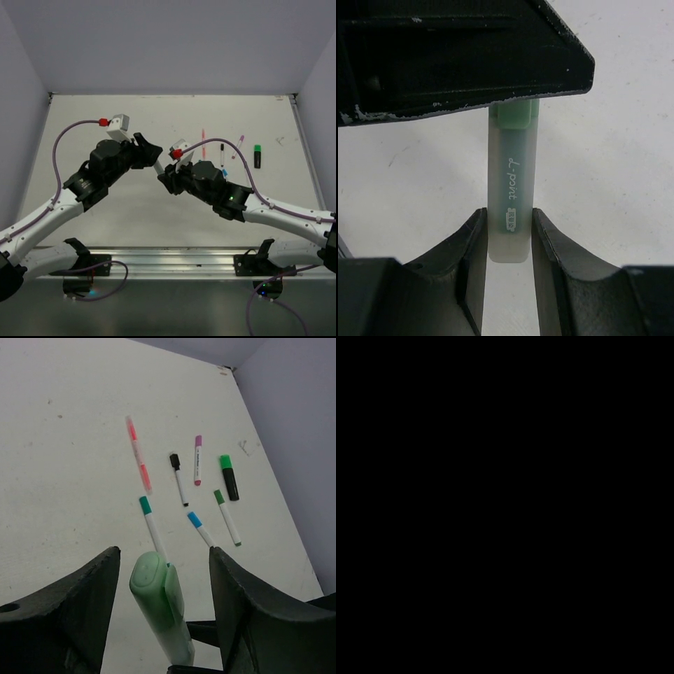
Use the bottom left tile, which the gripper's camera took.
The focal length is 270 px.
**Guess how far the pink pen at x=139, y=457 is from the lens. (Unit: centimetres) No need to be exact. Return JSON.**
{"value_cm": 48}

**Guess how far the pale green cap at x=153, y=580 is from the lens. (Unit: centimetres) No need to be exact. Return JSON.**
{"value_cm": 12}

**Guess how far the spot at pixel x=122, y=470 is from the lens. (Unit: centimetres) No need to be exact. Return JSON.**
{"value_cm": 46}

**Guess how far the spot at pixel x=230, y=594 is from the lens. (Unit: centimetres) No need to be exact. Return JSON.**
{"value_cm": 10}

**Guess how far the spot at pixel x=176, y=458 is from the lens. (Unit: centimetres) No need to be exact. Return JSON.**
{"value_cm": 52}

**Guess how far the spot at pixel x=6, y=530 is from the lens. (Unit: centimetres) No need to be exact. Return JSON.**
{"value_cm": 34}

